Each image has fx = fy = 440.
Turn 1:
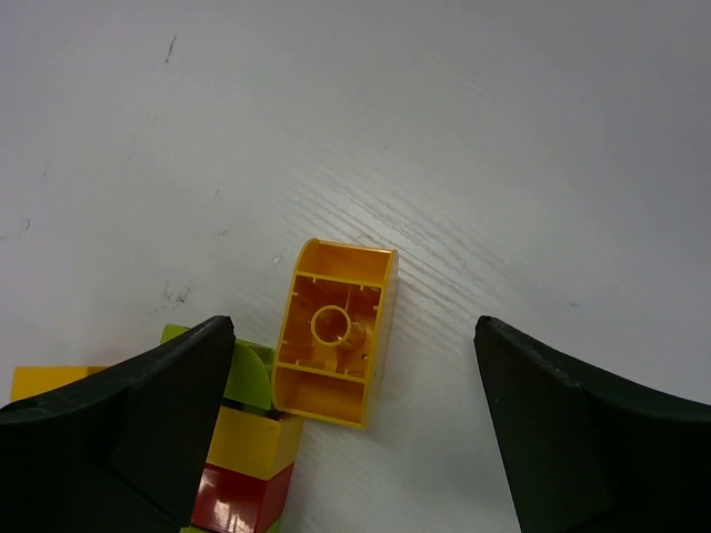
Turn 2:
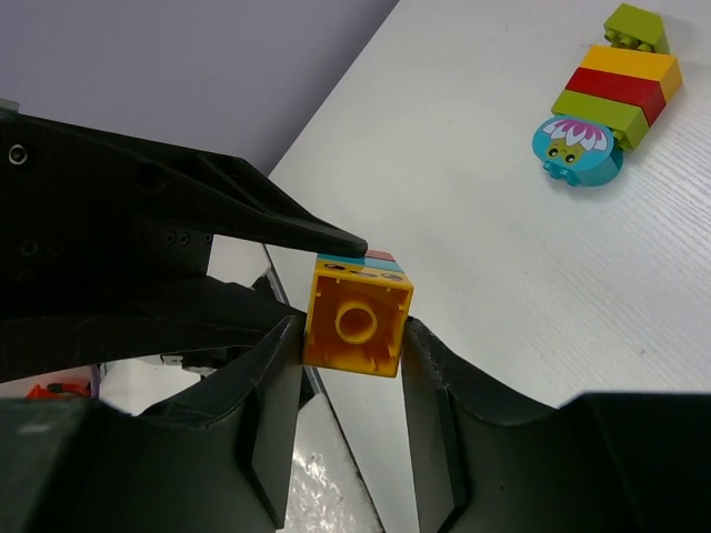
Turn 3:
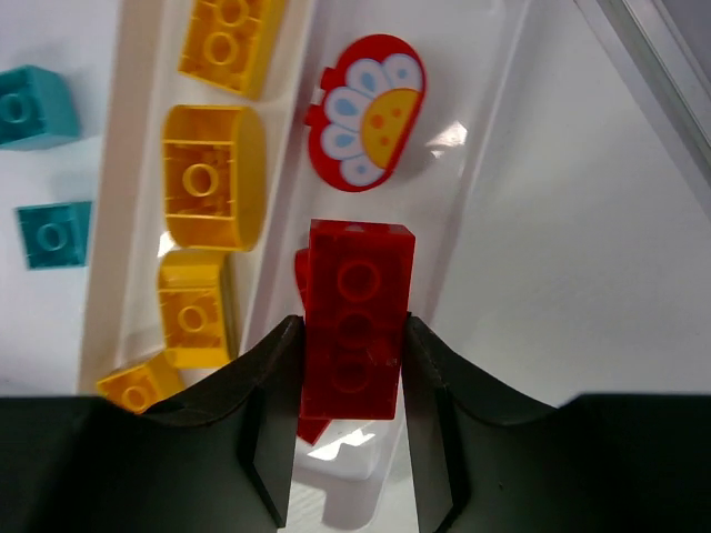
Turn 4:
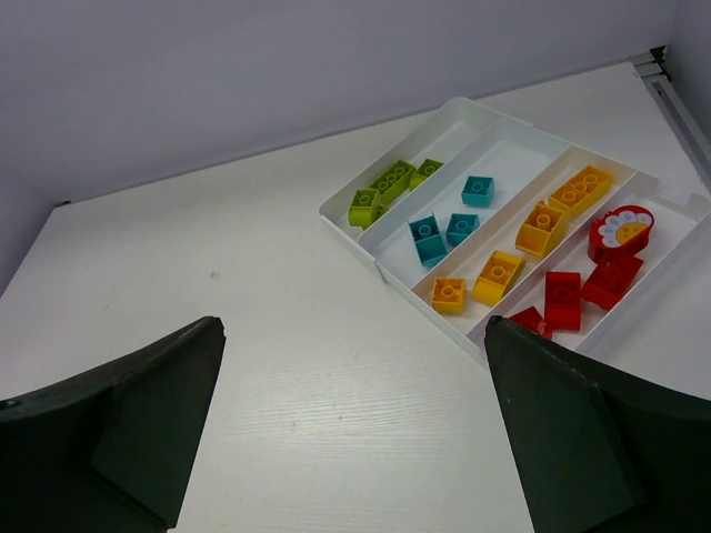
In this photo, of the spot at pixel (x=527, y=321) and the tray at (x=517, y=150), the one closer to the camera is the spot at pixel (x=527, y=321).
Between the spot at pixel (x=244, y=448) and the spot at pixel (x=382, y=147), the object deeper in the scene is the spot at pixel (x=382, y=147).
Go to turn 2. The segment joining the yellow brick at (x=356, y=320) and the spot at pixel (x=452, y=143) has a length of 35.5 cm.
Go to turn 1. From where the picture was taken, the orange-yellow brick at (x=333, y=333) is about 14.7 cm away.
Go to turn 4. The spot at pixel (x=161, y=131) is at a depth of 78.3 cm.
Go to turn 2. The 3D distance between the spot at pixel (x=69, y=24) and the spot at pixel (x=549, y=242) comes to 55.9 cm.
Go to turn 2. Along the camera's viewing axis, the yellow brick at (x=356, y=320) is 14.2 cm out.
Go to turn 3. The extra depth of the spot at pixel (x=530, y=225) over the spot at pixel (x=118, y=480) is 17.0 cm.
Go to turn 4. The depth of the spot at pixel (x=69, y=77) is 70.5 cm.
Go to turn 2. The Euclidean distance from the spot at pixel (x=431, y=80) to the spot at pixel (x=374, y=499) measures 44.2 cm.
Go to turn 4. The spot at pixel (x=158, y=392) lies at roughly 10.2 cm from the camera.
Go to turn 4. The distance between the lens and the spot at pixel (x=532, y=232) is 44.8 cm.
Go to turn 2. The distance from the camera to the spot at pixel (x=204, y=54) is 56.6 cm.
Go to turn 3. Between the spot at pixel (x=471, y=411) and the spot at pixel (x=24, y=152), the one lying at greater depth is the spot at pixel (x=24, y=152).
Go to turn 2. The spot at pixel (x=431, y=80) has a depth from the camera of 49.6 cm.
